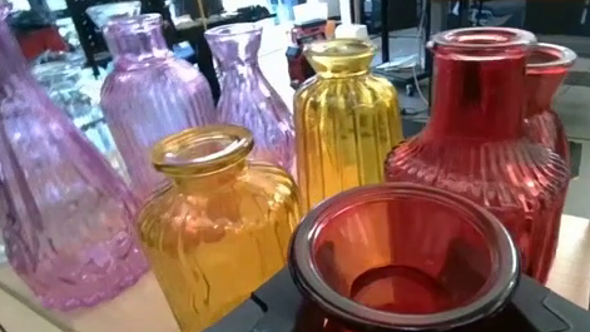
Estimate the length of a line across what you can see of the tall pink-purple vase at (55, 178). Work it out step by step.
Real size: about 14.8 cm
Opposite edges: (0, 0), (94, 303)
Apparent size = sqrt((94 - 0)^2 + (303 - 0)^2) = 317 px
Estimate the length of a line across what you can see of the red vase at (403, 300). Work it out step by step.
Real size: about 3.3 cm
Opposite edges: (311, 300), (506, 300)
Apparent size = 506 - 311 = 195 px
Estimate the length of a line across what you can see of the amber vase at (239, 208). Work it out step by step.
Real size: about 5.9 cm
Opposite edges: (146, 252), (293, 183)
Apparent size = sqrt((293 - 146)^2 + (252 - 183)^2) = 162 px
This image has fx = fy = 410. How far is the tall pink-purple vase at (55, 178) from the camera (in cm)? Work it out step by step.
Distance = focal length * real size / apparent size = 410 * 14.8 / 317 = 19.1 cm
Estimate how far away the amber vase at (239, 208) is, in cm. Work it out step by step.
Distance = focal length * real size / apparent size = 410 * 5.9 / 162 = 14.9 cm
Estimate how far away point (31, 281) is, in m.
0.206
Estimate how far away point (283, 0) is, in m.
4.401
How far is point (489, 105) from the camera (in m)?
0.127
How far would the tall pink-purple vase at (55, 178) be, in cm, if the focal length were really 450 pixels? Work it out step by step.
Distance = focal length * real size / apparent size = 450 * 14.8 / 317 = 21.0 cm
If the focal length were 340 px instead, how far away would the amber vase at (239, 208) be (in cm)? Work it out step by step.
Distance = focal length * real size / apparent size = 340 * 5.9 / 162 = 12.4 cm
